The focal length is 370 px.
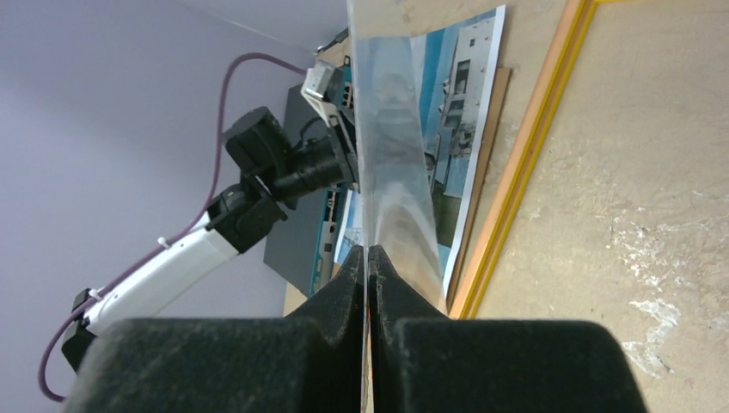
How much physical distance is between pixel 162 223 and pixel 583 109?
816 mm

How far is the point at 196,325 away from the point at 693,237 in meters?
0.354

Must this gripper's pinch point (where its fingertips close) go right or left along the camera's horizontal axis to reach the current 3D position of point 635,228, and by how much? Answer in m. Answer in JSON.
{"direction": "right", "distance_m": 0.222}

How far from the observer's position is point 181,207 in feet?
2.736

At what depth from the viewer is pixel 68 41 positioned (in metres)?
0.708

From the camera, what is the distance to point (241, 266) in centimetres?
91.3

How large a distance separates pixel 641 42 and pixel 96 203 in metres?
0.911

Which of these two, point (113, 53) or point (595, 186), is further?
point (113, 53)

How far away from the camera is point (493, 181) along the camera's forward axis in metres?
0.434

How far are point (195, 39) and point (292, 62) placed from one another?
0.228 m

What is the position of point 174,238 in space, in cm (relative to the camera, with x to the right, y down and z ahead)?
(-24.1, 3.2, 45.6)

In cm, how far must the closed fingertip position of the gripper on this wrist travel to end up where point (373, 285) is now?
5.0

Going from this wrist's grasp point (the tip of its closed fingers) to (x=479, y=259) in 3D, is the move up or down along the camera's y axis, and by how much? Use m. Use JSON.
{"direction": "down", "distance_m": 0.038}

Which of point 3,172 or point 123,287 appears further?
point 3,172

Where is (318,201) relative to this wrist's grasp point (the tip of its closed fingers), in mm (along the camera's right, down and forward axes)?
(-100, -36, 571)

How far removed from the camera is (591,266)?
334 mm

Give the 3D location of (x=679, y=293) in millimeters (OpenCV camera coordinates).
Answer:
(234, 62, 280)

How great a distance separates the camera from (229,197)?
45.6 centimetres

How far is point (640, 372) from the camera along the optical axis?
295 millimetres

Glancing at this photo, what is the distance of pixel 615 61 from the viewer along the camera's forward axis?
33.5 centimetres

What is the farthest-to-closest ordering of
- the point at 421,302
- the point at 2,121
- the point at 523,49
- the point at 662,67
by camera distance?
the point at 2,121 → the point at 523,49 → the point at 662,67 → the point at 421,302

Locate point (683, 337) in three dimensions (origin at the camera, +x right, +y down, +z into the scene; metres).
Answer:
(0.233, 0.093, 0.275)

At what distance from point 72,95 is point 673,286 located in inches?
38.03

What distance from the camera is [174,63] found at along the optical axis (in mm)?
806

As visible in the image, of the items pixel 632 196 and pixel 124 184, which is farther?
pixel 124 184

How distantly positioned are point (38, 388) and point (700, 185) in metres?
1.060

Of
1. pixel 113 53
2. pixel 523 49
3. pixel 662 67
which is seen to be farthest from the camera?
pixel 113 53
